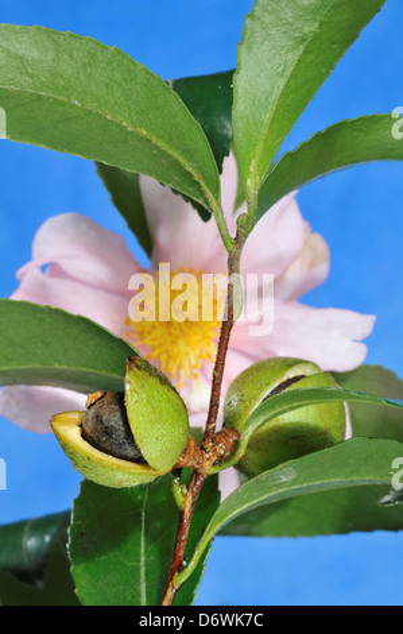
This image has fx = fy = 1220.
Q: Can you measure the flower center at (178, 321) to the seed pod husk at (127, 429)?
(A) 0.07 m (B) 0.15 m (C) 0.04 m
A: A
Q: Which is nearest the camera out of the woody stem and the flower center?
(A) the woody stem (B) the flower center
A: A
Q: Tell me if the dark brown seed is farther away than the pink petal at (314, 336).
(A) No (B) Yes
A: A
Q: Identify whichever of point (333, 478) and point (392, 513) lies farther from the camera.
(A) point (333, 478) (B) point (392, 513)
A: B
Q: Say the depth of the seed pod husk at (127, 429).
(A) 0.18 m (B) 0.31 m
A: A
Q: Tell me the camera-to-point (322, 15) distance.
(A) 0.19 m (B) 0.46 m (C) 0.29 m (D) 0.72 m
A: A
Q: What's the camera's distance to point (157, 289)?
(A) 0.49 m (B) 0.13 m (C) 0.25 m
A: C
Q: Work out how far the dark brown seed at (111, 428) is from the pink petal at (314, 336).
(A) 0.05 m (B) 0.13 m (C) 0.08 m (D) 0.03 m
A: C
